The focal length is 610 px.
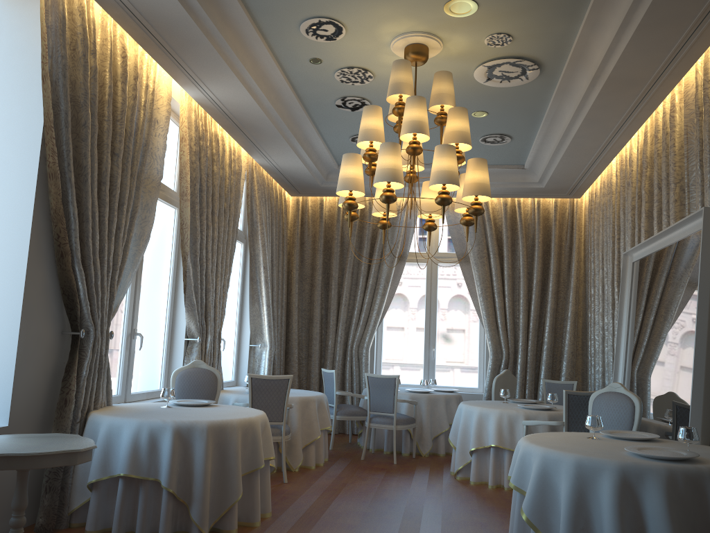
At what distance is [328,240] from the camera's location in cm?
1097

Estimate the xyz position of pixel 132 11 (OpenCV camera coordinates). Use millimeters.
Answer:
(-1814, -2080, 5018)

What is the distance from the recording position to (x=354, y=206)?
17.7 ft

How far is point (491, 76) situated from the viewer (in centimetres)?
644

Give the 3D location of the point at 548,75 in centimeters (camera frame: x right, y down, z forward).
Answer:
(201, -199, 639)

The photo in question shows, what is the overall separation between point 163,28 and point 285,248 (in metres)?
5.61

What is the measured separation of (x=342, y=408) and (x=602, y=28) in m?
5.84

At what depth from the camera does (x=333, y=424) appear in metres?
8.69

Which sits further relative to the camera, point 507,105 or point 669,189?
point 507,105

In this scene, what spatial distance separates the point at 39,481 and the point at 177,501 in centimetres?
111

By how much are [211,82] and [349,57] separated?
1447mm

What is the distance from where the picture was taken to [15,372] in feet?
14.4

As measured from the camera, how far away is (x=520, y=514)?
418cm

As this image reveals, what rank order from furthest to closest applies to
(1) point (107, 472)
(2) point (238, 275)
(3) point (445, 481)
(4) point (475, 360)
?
(4) point (475, 360)
(2) point (238, 275)
(3) point (445, 481)
(1) point (107, 472)

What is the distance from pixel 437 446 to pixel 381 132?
4.93 metres

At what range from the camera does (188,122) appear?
708 cm

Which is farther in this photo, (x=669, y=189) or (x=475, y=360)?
(x=475, y=360)

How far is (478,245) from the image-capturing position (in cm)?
1033

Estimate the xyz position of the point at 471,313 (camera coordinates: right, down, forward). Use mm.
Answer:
(3229, 1293, 16992)

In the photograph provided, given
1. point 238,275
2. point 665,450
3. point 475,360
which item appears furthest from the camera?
point 475,360

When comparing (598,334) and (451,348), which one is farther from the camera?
(451,348)

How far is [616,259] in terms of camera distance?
818 cm

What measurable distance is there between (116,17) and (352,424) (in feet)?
21.2
